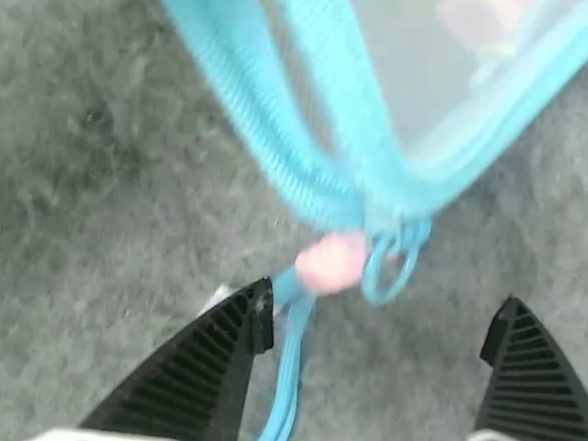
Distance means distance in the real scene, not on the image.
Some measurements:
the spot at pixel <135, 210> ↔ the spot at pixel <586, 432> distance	14 cm
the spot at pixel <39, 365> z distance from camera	17 cm
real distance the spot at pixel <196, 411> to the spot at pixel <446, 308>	12 cm
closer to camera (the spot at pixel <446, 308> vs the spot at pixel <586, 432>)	The spot at pixel <586, 432>
